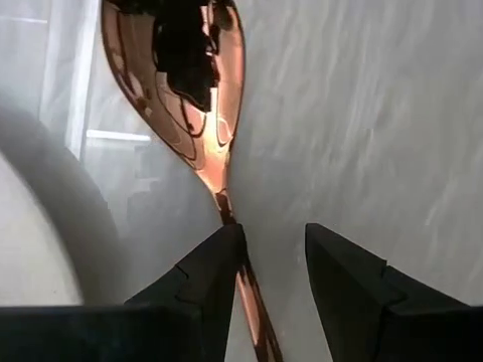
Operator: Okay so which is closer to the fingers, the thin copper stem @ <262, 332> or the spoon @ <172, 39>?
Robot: the thin copper stem
